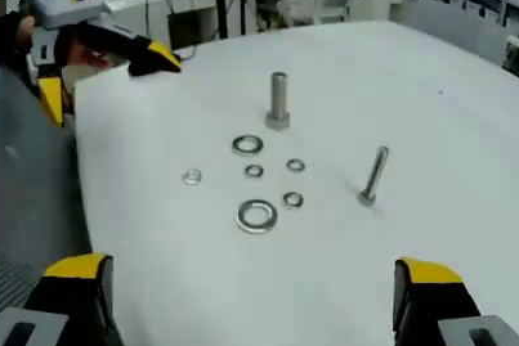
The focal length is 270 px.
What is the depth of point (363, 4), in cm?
261.7
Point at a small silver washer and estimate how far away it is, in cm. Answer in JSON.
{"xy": [253, 205], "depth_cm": 23.9}
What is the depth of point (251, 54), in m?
0.561
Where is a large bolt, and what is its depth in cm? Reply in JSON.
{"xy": [276, 117], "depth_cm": 32.8}
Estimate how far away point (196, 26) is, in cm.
215.1
